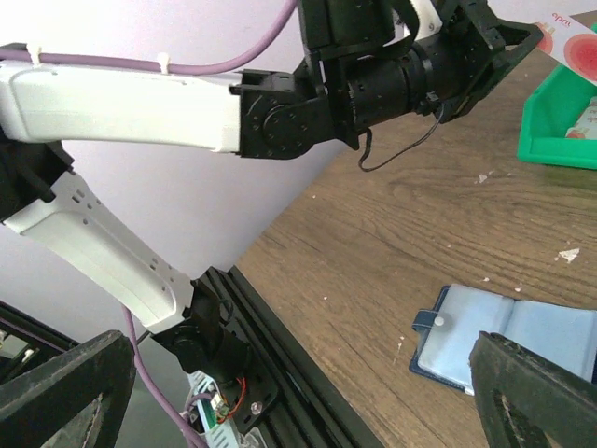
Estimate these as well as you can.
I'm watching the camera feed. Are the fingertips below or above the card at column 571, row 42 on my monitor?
below
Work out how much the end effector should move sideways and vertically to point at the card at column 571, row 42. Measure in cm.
right 25.0cm / up 8.2cm
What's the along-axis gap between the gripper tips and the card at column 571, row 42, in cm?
30.8cm
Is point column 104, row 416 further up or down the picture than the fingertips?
down
